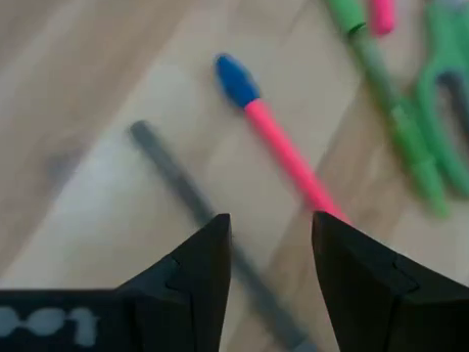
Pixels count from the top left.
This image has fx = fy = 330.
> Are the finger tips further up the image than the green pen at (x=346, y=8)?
No.
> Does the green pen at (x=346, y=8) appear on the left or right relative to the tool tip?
The answer is right.
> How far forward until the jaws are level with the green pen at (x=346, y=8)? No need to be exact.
That'd be 3 in.
